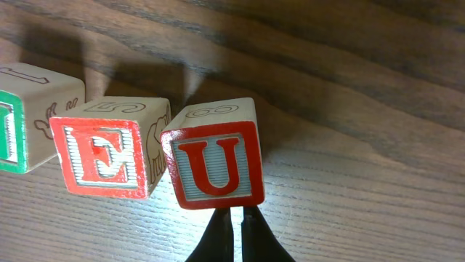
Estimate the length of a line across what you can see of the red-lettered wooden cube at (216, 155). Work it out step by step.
True size ≈ 2.9 cm
Opposite edges: (166, 162), (259, 150)
Size in pixels = √((259 - 166)² + (162 - 150)²) = 94 px
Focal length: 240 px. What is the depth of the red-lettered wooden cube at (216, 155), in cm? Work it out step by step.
Distance = focal length · true size / size in pixels = 240 · 2.9 / 94 = 7.4 cm
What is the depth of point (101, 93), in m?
0.10
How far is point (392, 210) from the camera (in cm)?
11.0
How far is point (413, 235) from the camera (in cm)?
11.4
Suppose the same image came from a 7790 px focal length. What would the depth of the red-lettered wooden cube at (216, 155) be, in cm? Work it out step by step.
Distance = focal length · true size / size in pixels = 7790 · 2.9 / 94 = 240.3 cm
